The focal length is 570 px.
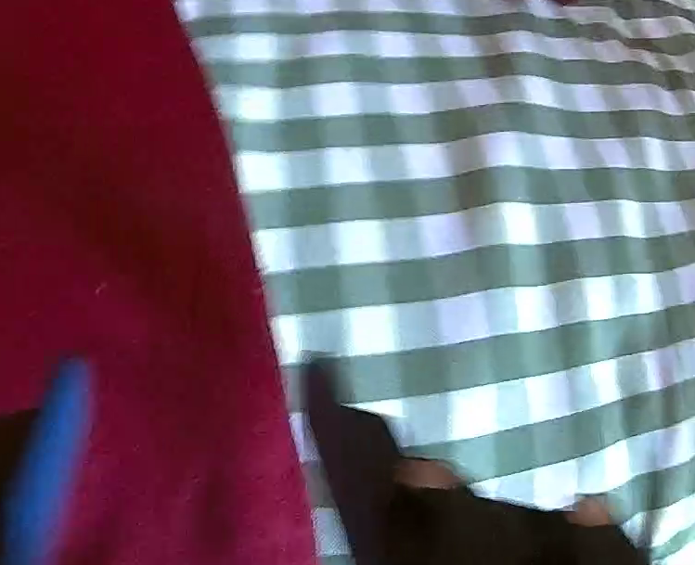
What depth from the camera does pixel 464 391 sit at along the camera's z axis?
167mm

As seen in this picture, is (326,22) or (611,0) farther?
(611,0)

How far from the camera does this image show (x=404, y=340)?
16.9 centimetres

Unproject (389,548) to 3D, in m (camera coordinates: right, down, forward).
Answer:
(0.008, 0.038, 0.076)

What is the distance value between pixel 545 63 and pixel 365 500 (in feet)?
0.678

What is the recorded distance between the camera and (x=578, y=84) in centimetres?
22.4

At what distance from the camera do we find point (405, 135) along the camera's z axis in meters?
0.199

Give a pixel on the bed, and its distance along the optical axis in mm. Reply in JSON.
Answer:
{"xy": [563, 201], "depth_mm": 194}

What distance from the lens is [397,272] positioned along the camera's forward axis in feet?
0.577

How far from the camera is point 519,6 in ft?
0.811

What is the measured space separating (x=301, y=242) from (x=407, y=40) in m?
0.107

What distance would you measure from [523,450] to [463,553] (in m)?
0.102

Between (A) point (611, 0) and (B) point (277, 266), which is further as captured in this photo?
(A) point (611, 0)

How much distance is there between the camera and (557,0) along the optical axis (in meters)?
0.255

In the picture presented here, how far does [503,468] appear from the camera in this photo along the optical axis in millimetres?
163

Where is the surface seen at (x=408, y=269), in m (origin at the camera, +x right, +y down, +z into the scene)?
(0.019, -0.004, 0.177)

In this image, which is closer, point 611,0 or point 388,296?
point 388,296
